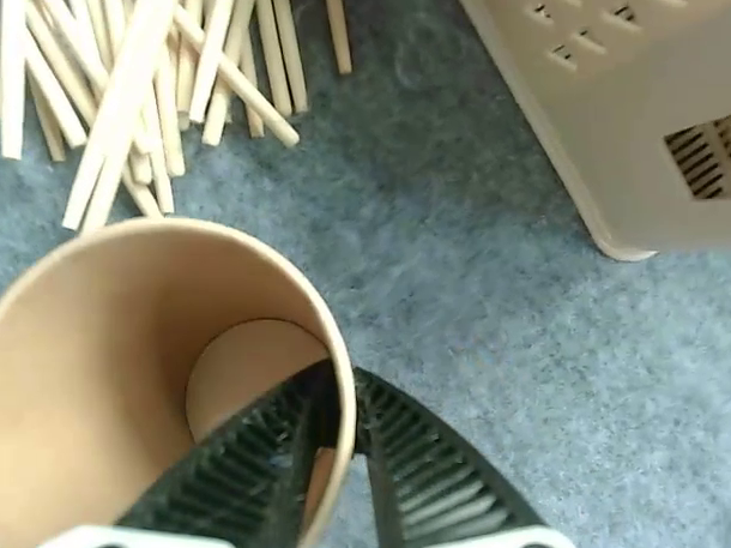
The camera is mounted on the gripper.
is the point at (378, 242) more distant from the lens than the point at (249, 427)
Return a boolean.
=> True
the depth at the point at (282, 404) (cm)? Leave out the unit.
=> 11.1
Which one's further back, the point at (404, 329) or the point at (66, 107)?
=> point at (404, 329)
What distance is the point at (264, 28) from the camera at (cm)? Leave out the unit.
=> 18.6
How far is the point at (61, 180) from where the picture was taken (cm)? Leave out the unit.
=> 18.1
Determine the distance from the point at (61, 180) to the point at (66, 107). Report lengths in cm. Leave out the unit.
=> 2.4
